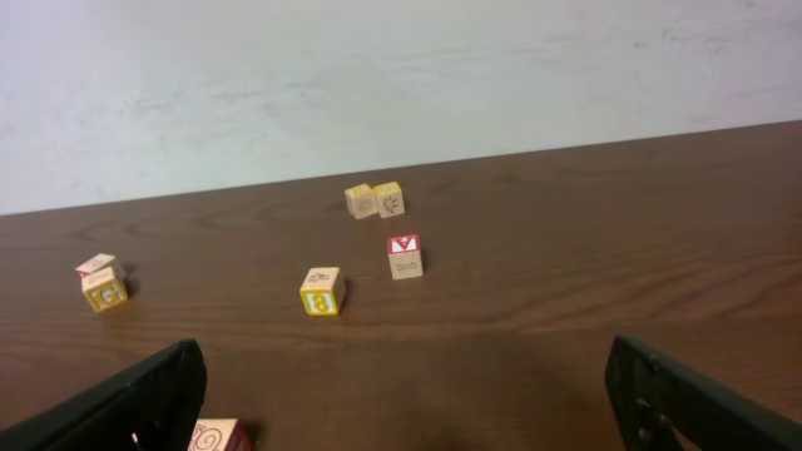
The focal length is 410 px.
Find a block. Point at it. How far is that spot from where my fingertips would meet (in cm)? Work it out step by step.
Where the fingertips would meet: at (396, 373), depth: about 9.5 cm
Block: at (323, 283), depth: about 35.2 cm
Ahead = object depth - fingertip depth = 35.2 - 9.5 = 25.7 cm
Right of the fingertips: about -6.3 cm
Down from the fingertips: about 1.7 cm
Total distance = sqrt(ahead^2 + right^2 + down^2) = sqrt(25.7^2 + (-6.3)^2 + 1.7^2) = 26.5 cm
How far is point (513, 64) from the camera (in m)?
0.53
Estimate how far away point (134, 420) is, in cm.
7.2
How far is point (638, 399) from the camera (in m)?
0.08
